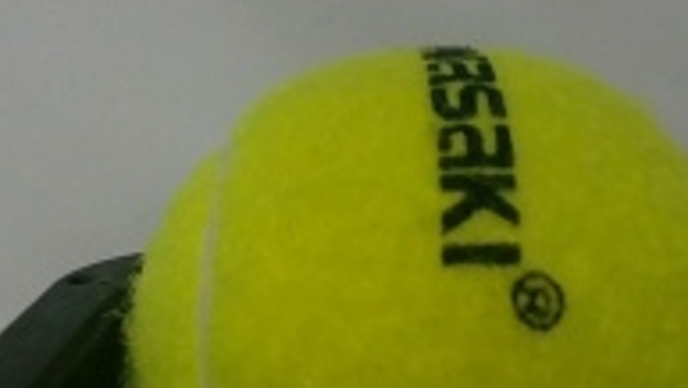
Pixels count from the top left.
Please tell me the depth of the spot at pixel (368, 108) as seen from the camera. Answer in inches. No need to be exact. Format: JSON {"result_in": 3}
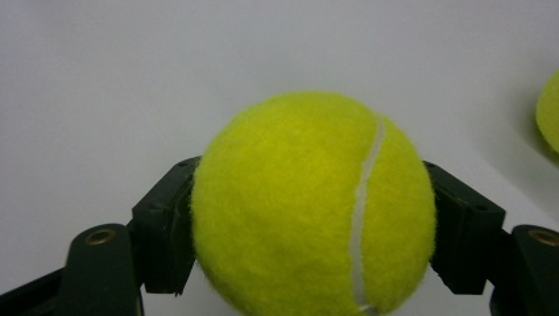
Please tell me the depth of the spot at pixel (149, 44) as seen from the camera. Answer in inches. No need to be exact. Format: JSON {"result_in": 7}
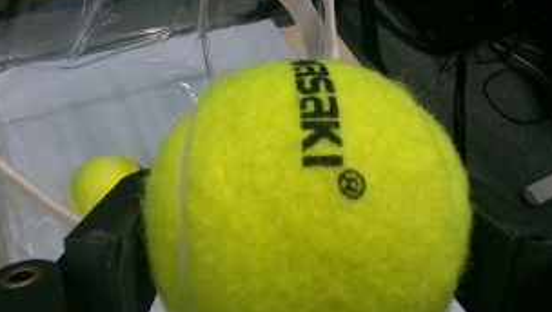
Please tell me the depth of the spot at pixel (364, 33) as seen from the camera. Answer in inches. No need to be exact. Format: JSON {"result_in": 57}
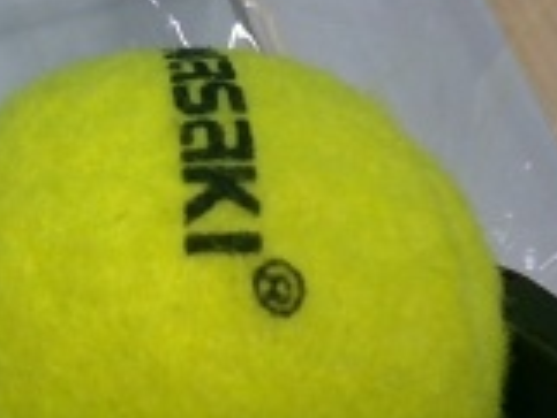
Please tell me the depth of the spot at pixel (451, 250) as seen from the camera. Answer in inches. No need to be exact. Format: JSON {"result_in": 3}
